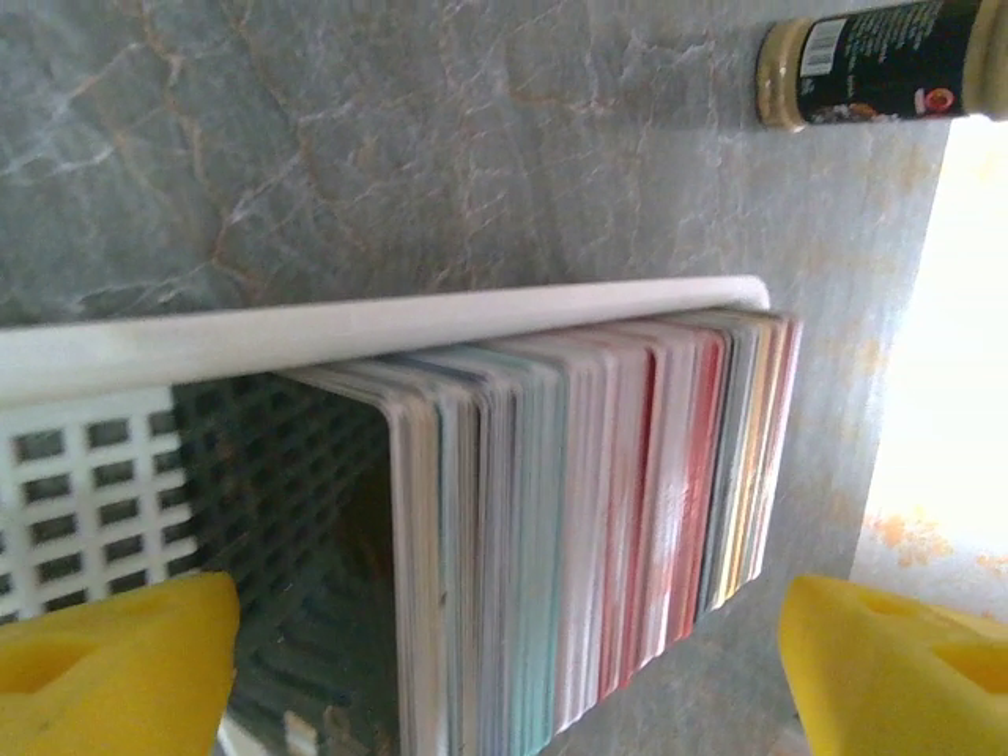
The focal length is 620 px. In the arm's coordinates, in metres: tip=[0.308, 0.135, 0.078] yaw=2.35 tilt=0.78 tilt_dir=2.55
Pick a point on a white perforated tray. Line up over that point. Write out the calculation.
White perforated tray: pixel (394, 323)
Spot straight below the gripper: (478, 581)
Error right in the image ~ -0.004 m
Error up in the image ~ 0.040 m
Image right, in the arm's axes = (cos(yaw), sin(yaw)) = (cos(2.35), sin(2.35)) = (-0.703, 0.711)
Image up, in the arm's axes = (-sin(yaw), cos(yaw)) = (-0.711, -0.703)
Move = error right * image right + error up * image up = -0.004 * (-0.703, 0.711) + 0.040 * (-0.711, -0.703) = (-0.026, -0.031) m
New position = tip + move = (0.308, 0.135) + (-0.026, -0.031) = (0.282, 0.104) m
Distance to move = sqrt((-0.026)**2 + (-0.031)**2) = 0.040 m
Lined up already (within 0.02 m)? 0.040 >= 0.02, so no
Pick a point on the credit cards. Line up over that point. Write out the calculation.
Credit cards: pixel (599, 520)
Spot straight below the gripper: (478, 581)
Error right in the image ~ 0.030 m
Error up in the image ~ -0.002 m
Image right, in the arm's axes = (cos(yaw), sin(yaw)) = (cos(2.35), sin(2.35)) = (-0.703, 0.711)
Image up, in the arm's axes = (-sin(yaw), cos(yaw)) = (-0.711, -0.703)
Move = error right * image right + error up * image up = 0.030 * (-0.703, 0.711) + (-0.002) * (-0.711, -0.703) = (-0.020, 0.023) m
New position = tip + move = (0.308, 0.135) + (-0.020, 0.023) = (0.288, 0.158) m
Distance to move = sqrt((-0.020)**2 + 0.023**2) = 0.030 m
Lined up already (within 0.02 m)? 0.030 >= 0.02, so no
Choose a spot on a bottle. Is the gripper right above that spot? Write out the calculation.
Bottle: pixel (882, 63)
Spot straight below the gripper: (478, 581)
Error right in the image ~ 0.182 m
Error up in the image ~ 0.096 m
Image right, in the arm's axes = (cos(yaw), sin(yaw)) = (cos(2.35), sin(2.35)) = (-0.703, 0.711)
Image up, in the arm's axes = (-sin(yaw), cos(yaw)) = (-0.711, -0.703)
Move = error right * image right + error up * image up = 0.182 * (-0.703, 0.711) + 0.096 * (-0.711, -0.703) = (-0.196, 0.062) m
New position = tip + move = (0.308, 0.135) + (-0.196, 0.062) = (0.112, 0.197) m
Distance to move = sqrt((-0.196)**2 + 0.062**2) = 0.206 m
Lined up (within 0.02 m)? 0.206 >= 0.02, so no
